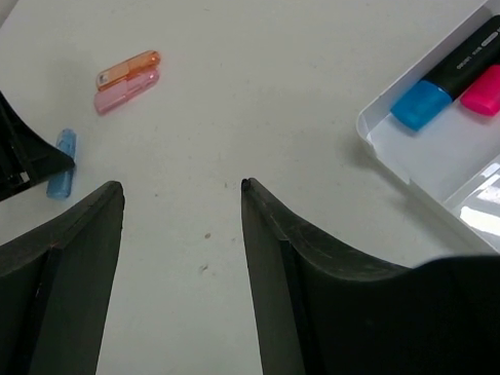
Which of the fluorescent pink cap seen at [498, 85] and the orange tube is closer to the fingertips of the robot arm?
the fluorescent pink cap
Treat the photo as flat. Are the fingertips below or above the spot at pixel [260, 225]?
above
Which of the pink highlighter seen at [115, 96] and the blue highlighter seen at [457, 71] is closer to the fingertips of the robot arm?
the blue highlighter
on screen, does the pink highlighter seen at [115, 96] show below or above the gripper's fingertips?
above
